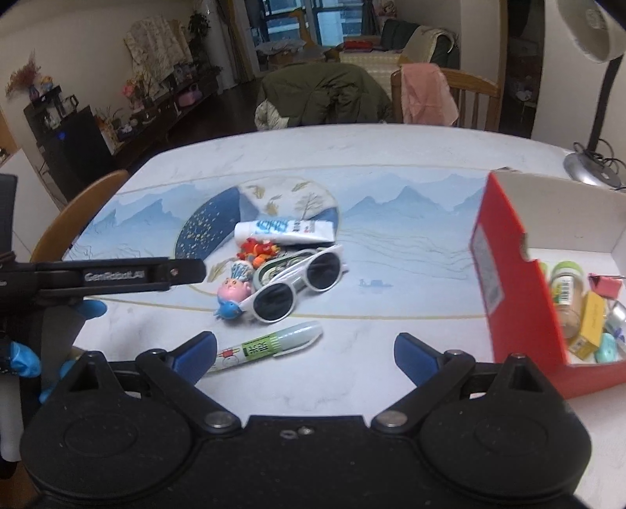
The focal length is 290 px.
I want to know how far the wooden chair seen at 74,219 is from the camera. Approximately 22.2 inches
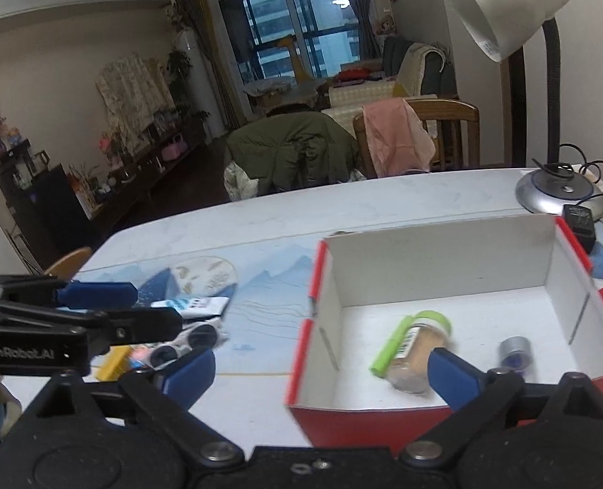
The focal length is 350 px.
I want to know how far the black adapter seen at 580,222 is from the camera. Approximately 15.3 inches
